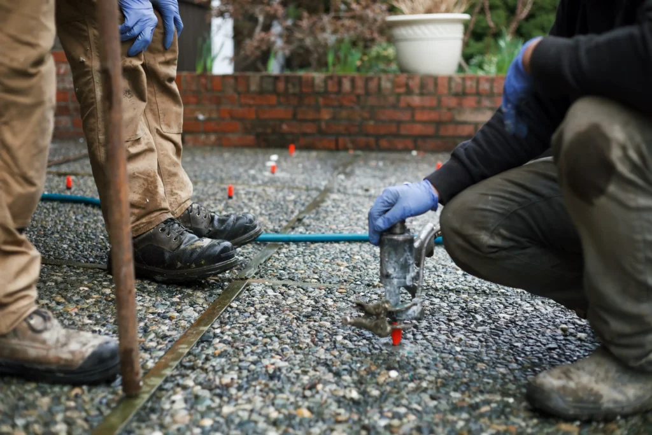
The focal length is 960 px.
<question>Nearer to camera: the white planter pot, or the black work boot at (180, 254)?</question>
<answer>black work boot</answer>
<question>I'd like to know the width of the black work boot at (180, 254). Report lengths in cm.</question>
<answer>13</answer>
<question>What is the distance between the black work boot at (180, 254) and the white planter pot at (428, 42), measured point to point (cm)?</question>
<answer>260</answer>
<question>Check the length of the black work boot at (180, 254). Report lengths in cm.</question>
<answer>29</answer>
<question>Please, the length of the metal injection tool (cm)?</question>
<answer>24</answer>
